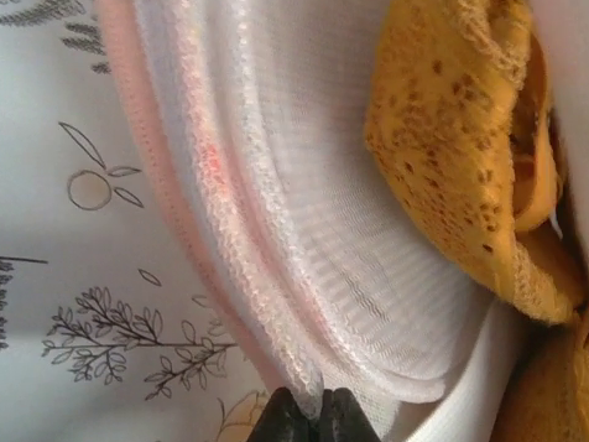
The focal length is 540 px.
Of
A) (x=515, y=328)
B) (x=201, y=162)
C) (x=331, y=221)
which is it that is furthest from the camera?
(x=515, y=328)

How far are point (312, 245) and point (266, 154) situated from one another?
21 millimetres

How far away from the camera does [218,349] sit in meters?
0.12

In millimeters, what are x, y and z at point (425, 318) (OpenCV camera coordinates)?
(31, 23, 127)

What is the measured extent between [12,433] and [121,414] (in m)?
0.02

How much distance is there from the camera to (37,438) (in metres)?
0.09

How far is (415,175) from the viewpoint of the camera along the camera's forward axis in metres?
0.10

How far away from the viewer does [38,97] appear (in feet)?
0.33

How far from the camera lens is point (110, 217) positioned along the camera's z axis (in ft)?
0.35

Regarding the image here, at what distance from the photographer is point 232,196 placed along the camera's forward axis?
9.3 centimetres

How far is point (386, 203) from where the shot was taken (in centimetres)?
12.4

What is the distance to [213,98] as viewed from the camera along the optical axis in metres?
0.09

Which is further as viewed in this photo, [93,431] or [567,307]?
[567,307]

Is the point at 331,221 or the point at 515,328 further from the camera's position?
the point at 515,328

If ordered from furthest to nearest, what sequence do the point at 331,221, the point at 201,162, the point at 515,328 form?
1. the point at 515,328
2. the point at 331,221
3. the point at 201,162

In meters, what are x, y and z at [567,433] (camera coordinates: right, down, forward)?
(0.064, 0.050, 0.124)

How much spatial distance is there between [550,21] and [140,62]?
0.07 meters

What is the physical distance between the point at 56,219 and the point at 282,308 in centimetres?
4.5

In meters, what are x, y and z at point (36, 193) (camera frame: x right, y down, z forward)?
(-0.047, -0.005, 0.099)

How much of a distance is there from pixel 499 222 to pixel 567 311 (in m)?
0.04

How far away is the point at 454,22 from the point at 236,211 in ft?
0.16

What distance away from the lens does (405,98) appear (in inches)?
3.95

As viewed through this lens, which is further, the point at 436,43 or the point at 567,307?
the point at 567,307
